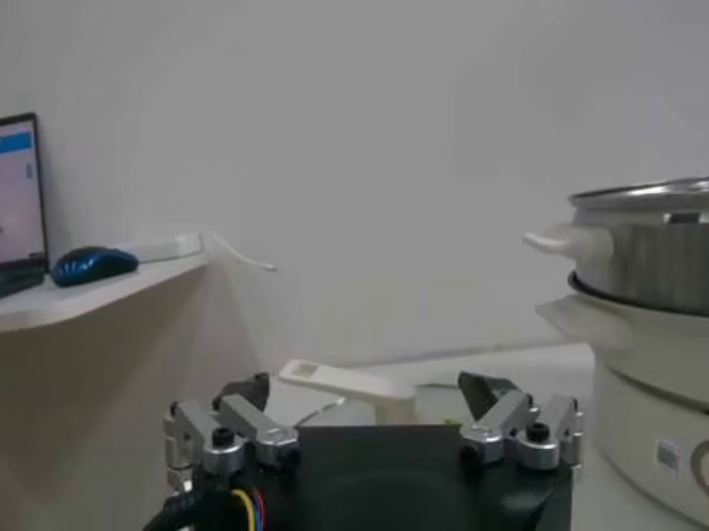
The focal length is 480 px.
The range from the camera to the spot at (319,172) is 67.7cm.
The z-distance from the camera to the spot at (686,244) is 27.9cm.
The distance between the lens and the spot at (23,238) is 68.4cm.
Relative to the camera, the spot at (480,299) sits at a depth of 69.0cm.
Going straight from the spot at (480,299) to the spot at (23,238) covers 67.8cm.
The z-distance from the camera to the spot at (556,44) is 62.4cm.
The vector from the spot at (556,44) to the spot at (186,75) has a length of 50.5cm.
